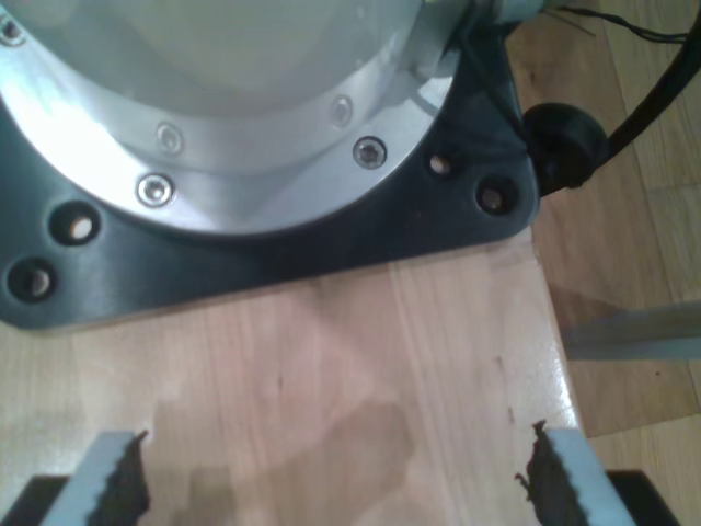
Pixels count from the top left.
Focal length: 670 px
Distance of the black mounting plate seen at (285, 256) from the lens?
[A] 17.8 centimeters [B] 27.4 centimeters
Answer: A
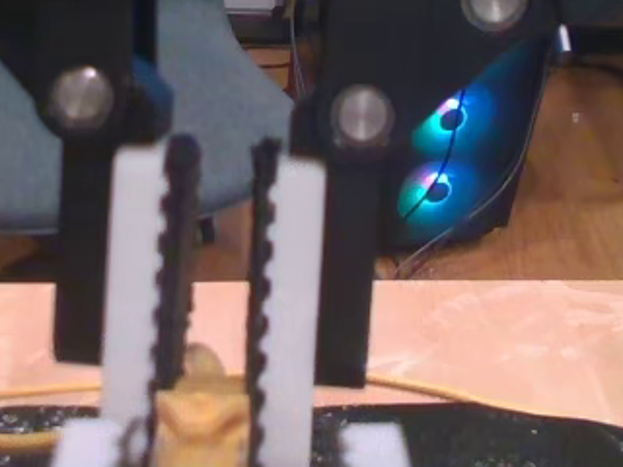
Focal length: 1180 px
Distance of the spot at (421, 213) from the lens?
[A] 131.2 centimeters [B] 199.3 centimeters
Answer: B
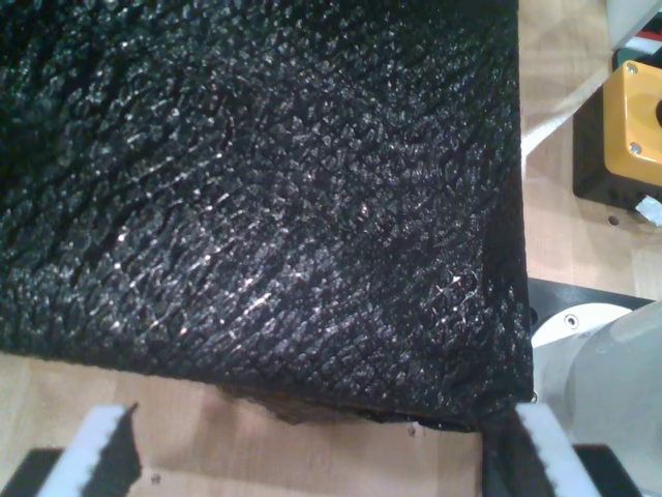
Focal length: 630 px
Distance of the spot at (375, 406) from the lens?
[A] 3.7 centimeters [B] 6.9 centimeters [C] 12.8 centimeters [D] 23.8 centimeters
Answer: D
